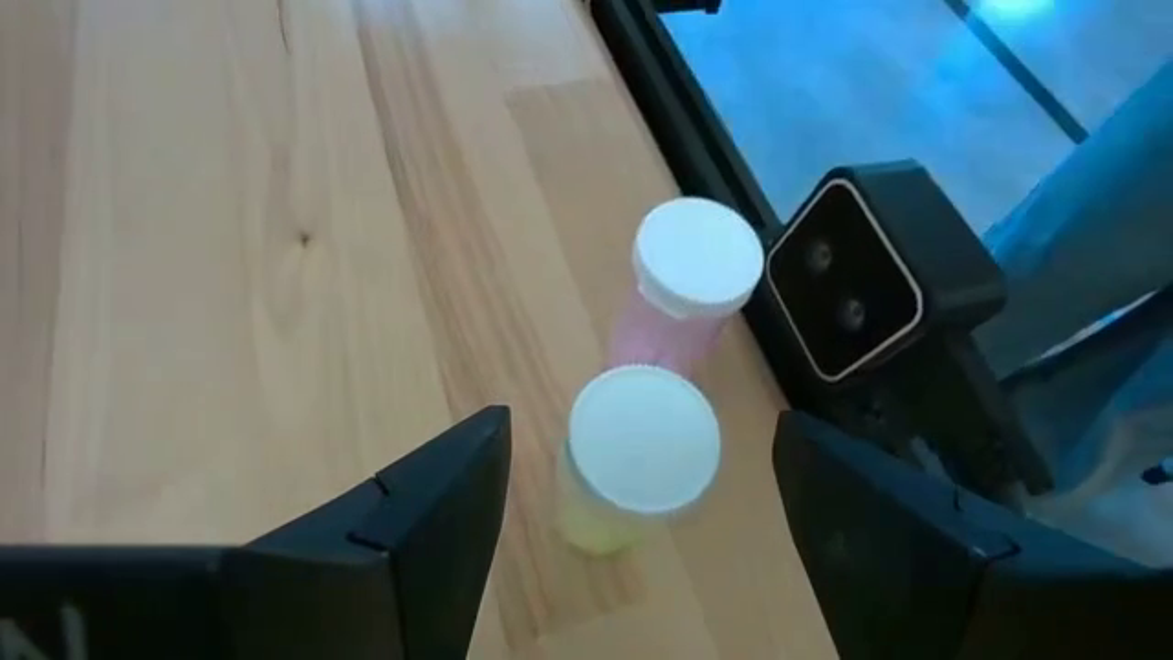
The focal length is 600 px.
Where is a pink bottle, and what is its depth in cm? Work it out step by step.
Pixel: (699, 257)
Endpoints: (637, 277), (742, 303)
Span in the image = √((742 − 637)² + (303 − 277)²) = 108 px
Physical span ≈ 2.2 cm
Depth = focal length × physical span / span in the image = 600 × 2.2 / 108 = 12.2 cm
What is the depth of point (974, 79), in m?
1.720
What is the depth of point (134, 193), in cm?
18.2
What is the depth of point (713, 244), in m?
0.123
